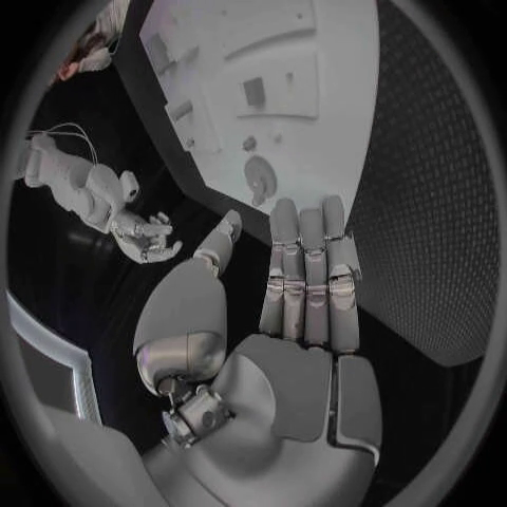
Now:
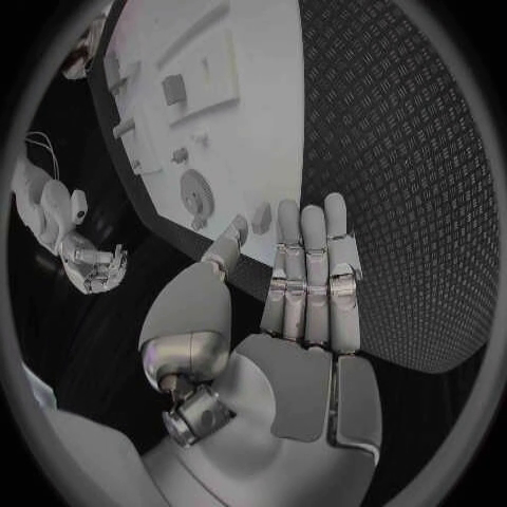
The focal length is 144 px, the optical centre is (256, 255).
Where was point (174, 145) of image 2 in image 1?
[242, 133]
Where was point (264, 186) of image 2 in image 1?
[328, 185]
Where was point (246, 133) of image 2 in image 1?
[320, 143]
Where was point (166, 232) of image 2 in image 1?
[214, 203]
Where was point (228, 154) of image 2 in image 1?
[300, 154]
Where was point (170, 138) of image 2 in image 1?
[237, 127]
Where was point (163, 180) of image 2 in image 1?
[221, 159]
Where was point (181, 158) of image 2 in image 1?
[251, 148]
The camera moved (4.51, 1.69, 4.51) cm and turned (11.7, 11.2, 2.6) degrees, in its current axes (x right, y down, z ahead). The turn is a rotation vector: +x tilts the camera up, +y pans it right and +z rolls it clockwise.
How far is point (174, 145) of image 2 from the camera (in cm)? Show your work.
Match in image 1: (242, 133)
Lens distortion: too large to triangulate
Depth by eye ≈ 15.5 cm
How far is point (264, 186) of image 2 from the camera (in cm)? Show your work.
Match in image 1: (328, 185)
Lens distortion: too large to triangulate
Depth by eye ≈ 13.6 cm
